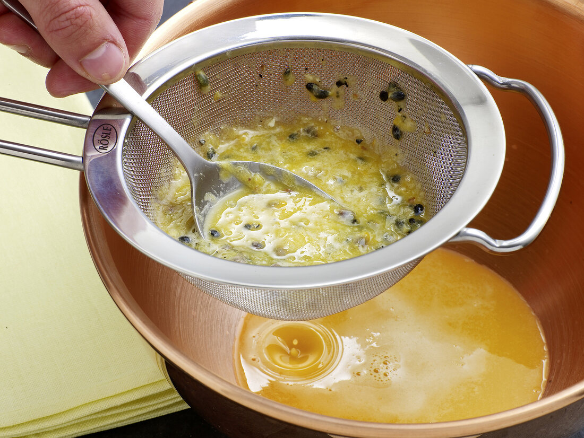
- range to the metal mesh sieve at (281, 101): 40 cm
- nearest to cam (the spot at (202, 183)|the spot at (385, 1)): the spot at (202, 183)
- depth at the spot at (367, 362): 38 cm
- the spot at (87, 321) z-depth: 38 cm
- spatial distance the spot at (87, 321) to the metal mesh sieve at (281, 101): 13 cm
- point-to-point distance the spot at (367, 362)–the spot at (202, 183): 11 cm
